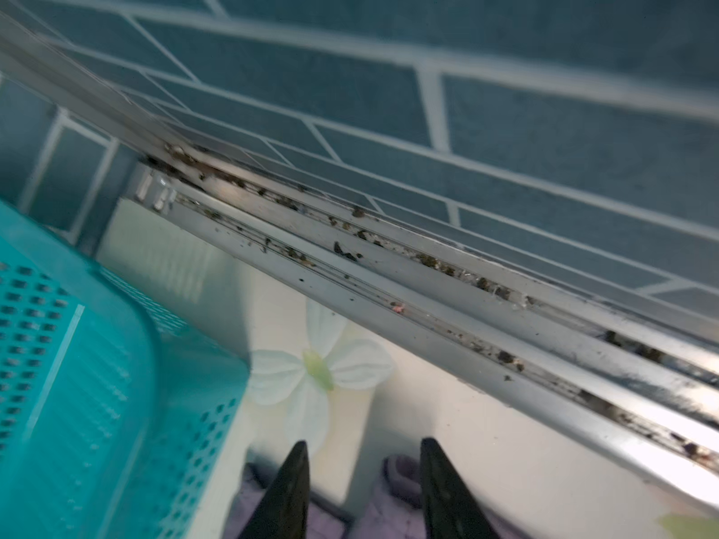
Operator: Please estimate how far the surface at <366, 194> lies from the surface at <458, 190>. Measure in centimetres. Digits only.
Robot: 8.6
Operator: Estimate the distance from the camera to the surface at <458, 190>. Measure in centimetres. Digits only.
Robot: 13.1
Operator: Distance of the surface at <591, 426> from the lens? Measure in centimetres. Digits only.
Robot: 16.2
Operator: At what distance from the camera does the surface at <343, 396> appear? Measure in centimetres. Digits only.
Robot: 19.1
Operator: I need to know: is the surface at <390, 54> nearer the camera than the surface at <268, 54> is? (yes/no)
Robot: yes
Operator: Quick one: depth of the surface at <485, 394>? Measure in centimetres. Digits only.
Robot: 16.7
